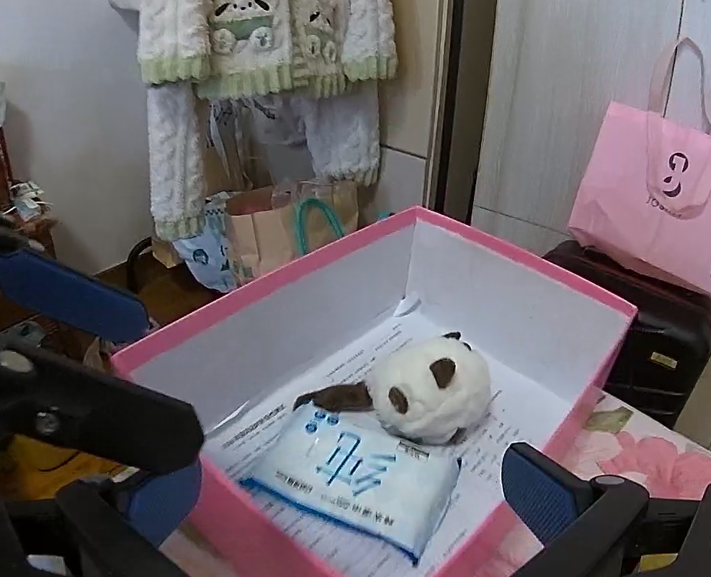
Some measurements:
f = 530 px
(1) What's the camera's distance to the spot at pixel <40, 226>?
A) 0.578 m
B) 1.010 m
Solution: B) 1.010 m
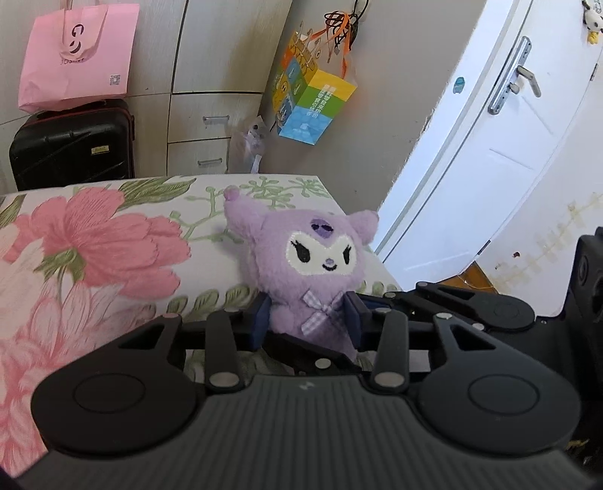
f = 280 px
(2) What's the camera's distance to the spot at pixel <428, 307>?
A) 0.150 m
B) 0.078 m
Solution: A) 0.150 m
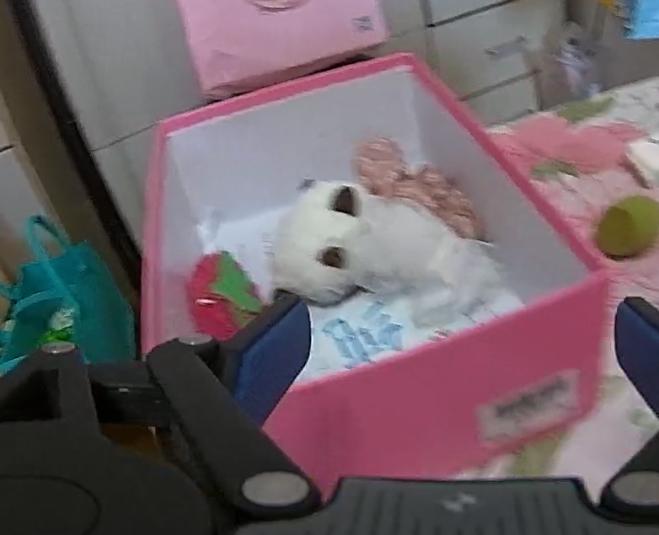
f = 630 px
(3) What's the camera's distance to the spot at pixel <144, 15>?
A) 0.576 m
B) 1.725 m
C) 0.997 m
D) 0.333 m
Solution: C) 0.997 m
